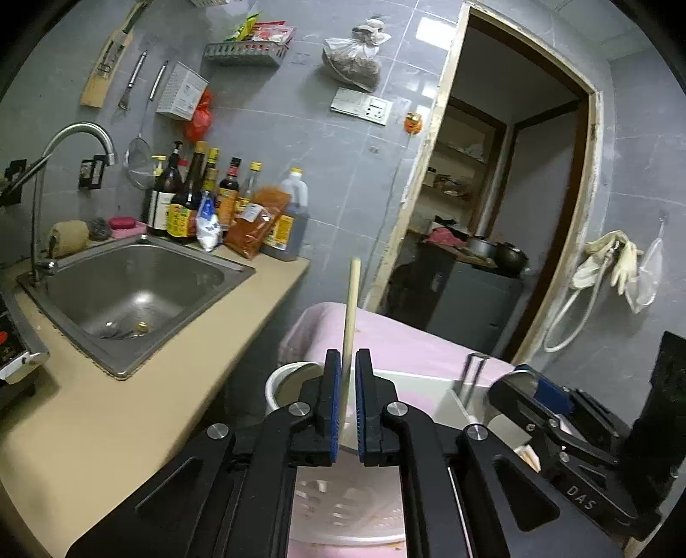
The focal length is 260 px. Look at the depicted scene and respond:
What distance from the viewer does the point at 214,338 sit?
0.311 metres

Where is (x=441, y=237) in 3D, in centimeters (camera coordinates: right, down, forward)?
(70.1, -37.6, 178.2)

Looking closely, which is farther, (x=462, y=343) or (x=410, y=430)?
(x=462, y=343)

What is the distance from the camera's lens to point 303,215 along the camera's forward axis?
0.689 metres

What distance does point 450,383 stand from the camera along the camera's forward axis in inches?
6.53

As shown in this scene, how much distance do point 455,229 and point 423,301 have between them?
83.5 cm

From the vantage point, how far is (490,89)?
4.756 ft

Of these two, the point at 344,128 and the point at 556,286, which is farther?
the point at 556,286

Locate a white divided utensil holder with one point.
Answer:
(275,386)

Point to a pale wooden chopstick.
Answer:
(353, 301)

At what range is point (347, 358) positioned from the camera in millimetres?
119

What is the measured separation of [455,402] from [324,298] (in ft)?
2.300

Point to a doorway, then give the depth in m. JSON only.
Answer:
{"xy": [515, 215], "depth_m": 1.455}

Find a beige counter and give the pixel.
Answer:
(129, 429)

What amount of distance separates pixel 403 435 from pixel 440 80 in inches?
36.71

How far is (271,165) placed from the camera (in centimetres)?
71.0

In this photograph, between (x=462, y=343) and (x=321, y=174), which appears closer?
(x=321, y=174)

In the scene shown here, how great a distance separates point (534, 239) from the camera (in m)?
1.200

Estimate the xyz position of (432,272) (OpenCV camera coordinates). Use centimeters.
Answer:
(47.0, -9.1, 135.4)

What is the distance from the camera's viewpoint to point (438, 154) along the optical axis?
185.3 cm

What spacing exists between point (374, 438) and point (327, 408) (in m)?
0.018
